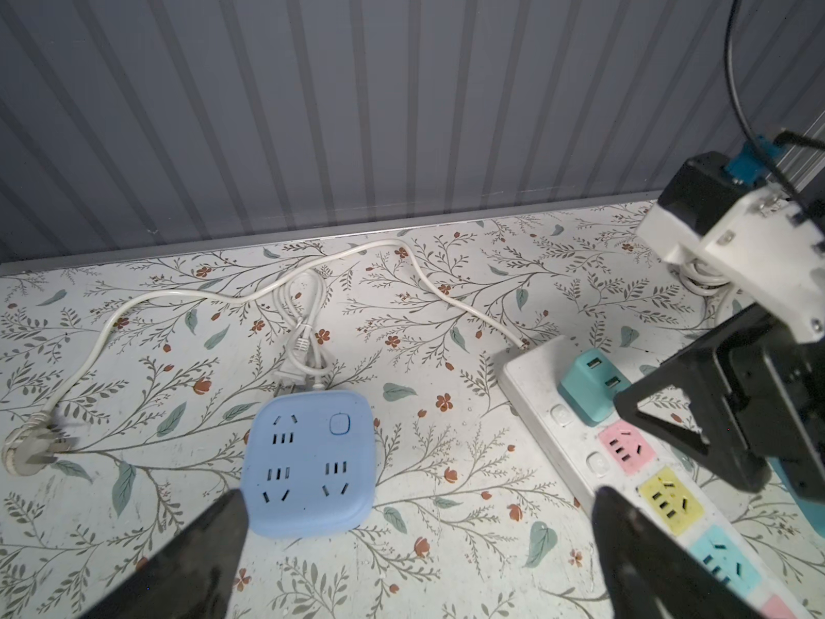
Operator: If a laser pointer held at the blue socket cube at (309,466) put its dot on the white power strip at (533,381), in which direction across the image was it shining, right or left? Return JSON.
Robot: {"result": "right"}
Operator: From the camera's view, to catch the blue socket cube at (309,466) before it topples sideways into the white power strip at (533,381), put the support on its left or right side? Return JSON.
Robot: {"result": "right"}
